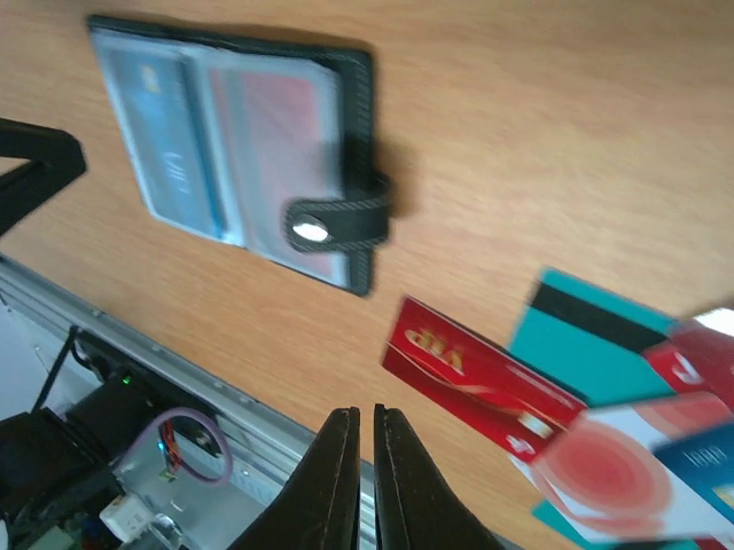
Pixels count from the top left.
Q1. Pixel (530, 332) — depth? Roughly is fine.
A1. 17 centimetres

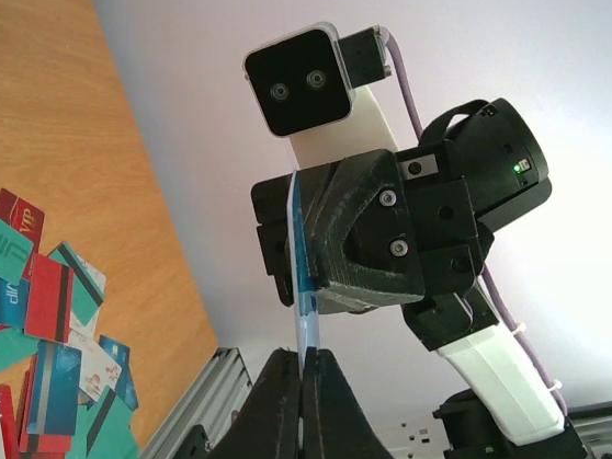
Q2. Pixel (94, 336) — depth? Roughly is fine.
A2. 48 centimetres

